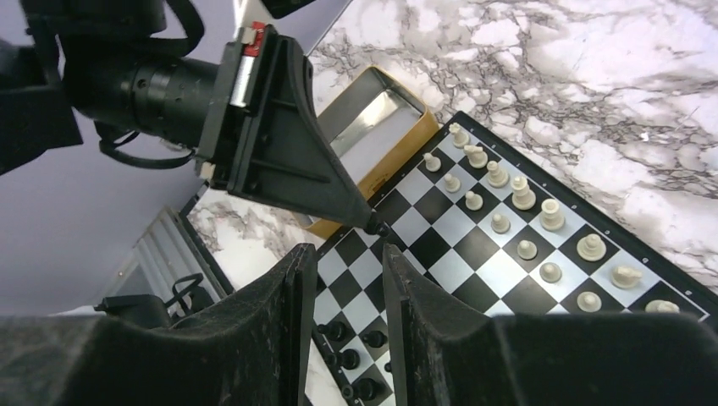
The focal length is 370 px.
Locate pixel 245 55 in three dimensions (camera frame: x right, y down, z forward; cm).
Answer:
(-6.5, -8.4, 20.5)

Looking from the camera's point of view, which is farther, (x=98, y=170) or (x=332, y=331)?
(x=98, y=170)

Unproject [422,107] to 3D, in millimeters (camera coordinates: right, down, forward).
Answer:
(69, -108, 407)

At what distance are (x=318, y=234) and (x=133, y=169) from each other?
350mm

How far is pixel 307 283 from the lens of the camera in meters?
0.122

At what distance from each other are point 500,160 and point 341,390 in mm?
271

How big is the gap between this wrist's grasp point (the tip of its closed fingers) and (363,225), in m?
0.078

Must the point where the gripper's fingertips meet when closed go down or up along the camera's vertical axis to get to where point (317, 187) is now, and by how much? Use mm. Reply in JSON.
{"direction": "up", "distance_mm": 30}

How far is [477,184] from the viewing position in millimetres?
359

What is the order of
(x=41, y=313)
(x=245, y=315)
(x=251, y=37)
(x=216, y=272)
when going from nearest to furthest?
(x=245, y=315)
(x=251, y=37)
(x=216, y=272)
(x=41, y=313)

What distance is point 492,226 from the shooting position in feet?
1.093

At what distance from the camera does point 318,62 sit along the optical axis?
0.570 metres

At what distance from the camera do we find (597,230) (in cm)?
29.6

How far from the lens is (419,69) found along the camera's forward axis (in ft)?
1.532

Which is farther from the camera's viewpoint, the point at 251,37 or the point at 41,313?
the point at 41,313

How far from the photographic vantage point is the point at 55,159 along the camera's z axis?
1.618 ft

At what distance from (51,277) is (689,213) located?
806mm

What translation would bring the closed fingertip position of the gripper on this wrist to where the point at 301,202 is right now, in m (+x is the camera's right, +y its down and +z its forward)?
(-0.032, -0.020, 0.077)

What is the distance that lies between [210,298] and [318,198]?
360mm

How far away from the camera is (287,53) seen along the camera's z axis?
21.2cm

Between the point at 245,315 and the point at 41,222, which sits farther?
the point at 41,222

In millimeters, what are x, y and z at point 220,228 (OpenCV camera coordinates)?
(-209, 35, 545)

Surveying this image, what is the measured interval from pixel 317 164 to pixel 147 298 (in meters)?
0.289

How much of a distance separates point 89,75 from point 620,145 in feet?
1.347

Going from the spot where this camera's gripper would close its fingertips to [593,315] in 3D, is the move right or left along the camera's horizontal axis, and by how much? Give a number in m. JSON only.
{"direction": "right", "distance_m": 0.027}

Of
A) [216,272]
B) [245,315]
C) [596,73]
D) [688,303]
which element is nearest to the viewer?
[245,315]

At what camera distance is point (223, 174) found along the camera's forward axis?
0.696 feet
